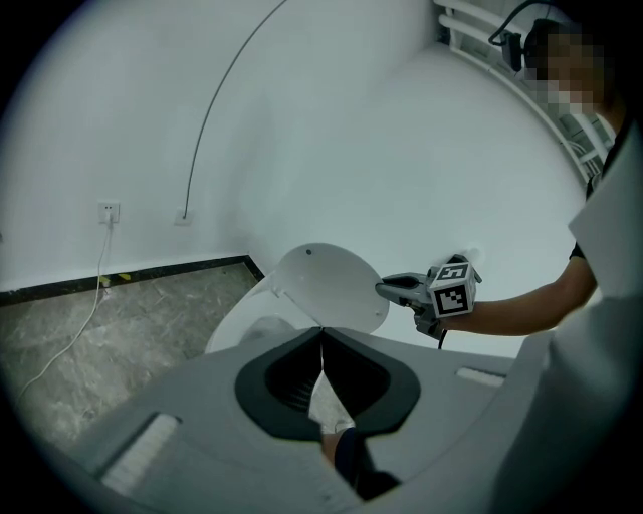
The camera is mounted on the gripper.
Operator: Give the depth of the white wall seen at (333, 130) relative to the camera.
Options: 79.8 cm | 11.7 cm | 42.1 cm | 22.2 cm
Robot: 79.8 cm
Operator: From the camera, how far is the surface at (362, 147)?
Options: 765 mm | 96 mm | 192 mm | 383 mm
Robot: 765 mm
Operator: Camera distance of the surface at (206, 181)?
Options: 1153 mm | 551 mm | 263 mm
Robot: 551 mm
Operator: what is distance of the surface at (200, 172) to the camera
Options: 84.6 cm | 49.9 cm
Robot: 49.9 cm
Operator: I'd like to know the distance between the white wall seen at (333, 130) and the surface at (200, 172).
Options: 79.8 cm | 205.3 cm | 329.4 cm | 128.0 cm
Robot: 79.8 cm
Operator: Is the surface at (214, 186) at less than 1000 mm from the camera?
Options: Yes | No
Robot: Yes
